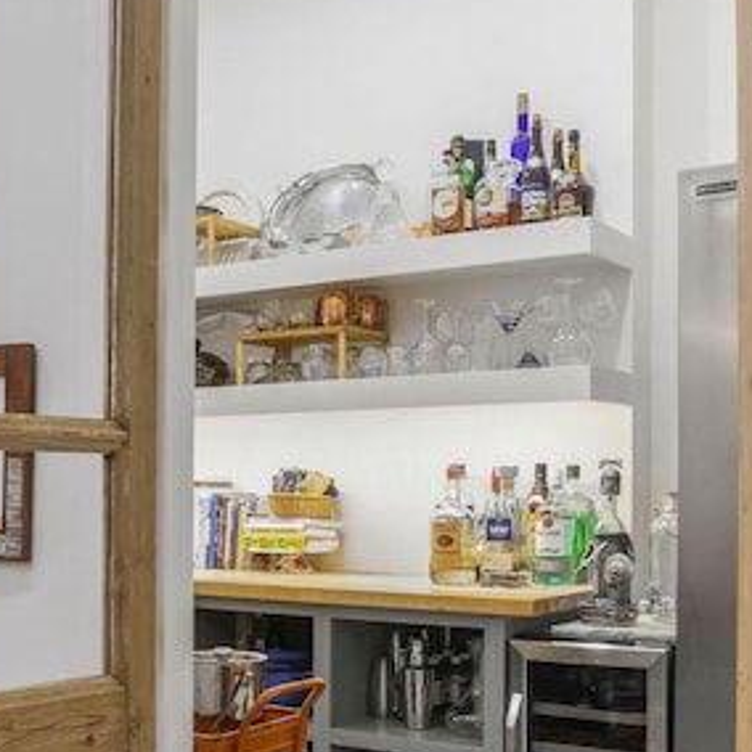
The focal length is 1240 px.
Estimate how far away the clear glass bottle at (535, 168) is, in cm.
363.5
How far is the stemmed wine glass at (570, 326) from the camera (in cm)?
379.5
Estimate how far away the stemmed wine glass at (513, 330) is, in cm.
387.5
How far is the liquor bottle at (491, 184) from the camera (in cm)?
376.7
